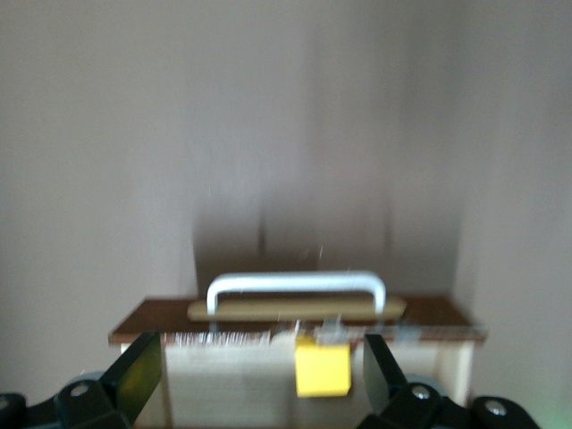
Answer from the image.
> Say which is more distant from the camera: the spot at pixel (271, 273) or the spot at pixel (310, 364).
the spot at pixel (271, 273)
> Say which is more distant from the camera: the spot at pixel (546, 358) or the spot at pixel (188, 45).
the spot at pixel (546, 358)
> Say which is more distant from the camera: the spot at pixel (249, 409) or the spot at pixel (443, 399).
the spot at pixel (249, 409)
> What's the depth of the spot at pixel (117, 60) in this frame? Answer in centimeters.
41.6 centimeters
